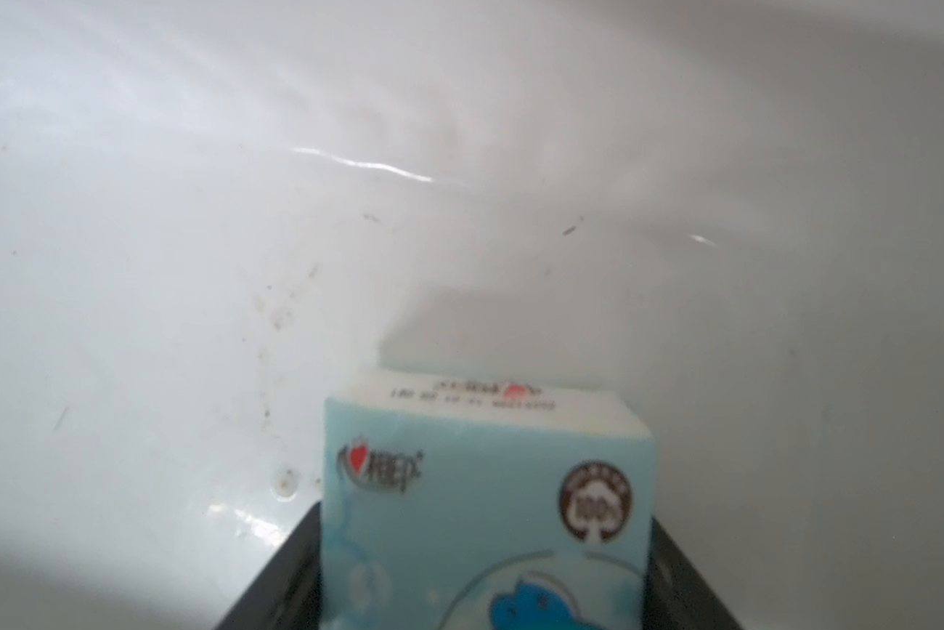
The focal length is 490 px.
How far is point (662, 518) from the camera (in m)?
0.102
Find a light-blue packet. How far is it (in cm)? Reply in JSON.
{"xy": [488, 502], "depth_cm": 7.1}
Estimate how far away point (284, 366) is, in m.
0.105
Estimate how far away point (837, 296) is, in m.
0.102
